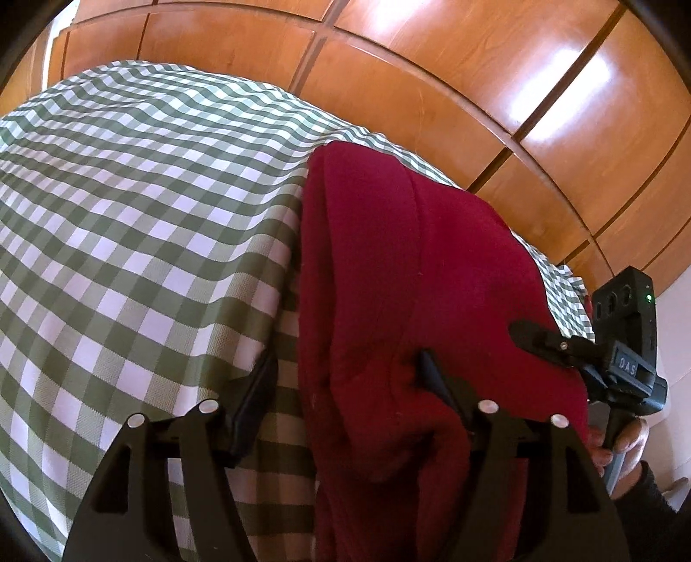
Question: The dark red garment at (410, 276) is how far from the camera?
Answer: 12.9 cm

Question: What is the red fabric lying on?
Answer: A green-and-white checked cloth

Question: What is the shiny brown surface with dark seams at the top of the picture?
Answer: Glossy wood paneling

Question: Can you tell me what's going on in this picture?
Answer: Black gripper jaws are at a dark red piece of fabric on a green-and-white checked cloth, with glossy wood panels behind and a person's hand holding a black device at the right.

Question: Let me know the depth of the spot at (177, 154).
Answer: 17.0 cm

